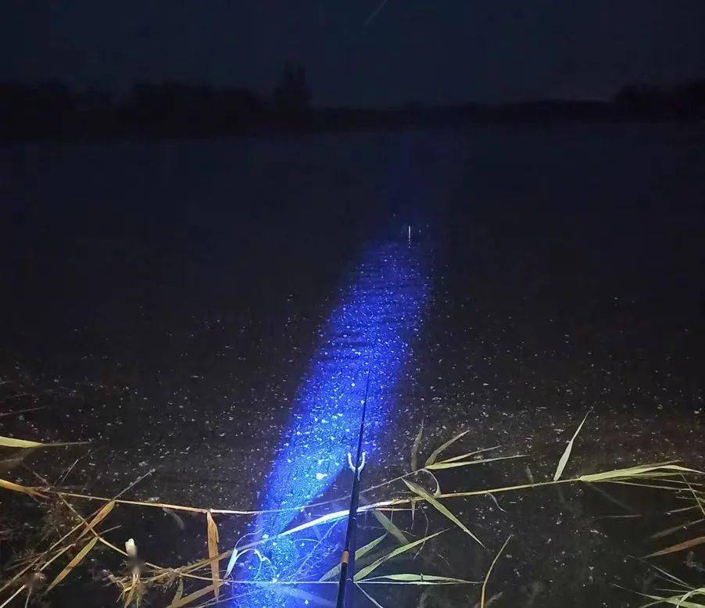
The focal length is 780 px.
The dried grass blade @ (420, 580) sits 174cm from the camera.
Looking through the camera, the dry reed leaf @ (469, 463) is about 205cm away.
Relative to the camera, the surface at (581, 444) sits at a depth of 212cm.
